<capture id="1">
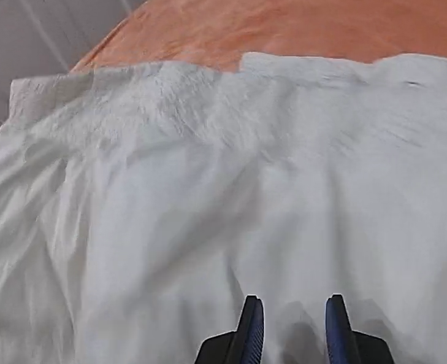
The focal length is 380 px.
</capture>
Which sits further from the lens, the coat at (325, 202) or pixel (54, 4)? Pixel (54, 4)
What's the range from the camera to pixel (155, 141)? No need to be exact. ~22 cm
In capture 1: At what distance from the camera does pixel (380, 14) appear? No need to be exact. ~42 cm
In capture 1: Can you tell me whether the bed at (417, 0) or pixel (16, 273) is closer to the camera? Pixel (16, 273)
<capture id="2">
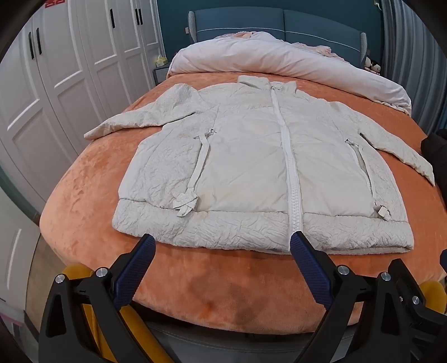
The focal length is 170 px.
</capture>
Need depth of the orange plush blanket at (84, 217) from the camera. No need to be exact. ~26 cm
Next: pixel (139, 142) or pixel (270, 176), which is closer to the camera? Pixel (270, 176)
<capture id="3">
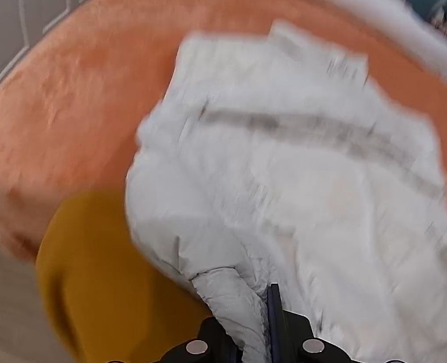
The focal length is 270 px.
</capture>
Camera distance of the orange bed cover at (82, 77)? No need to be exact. ~38 cm
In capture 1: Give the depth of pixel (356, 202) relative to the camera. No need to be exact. ~16 cm
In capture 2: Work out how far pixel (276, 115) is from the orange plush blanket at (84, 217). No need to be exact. ~48 cm
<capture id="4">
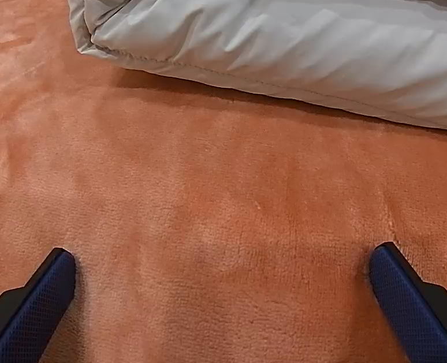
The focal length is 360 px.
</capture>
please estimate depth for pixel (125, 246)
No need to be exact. ~12 cm
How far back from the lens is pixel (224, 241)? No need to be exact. ~12 cm
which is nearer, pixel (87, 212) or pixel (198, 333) Pixel (198, 333)
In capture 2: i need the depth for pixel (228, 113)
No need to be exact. ~41 cm
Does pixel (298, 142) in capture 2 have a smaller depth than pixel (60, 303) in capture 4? No
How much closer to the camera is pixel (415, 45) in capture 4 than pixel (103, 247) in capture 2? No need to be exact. 10 cm
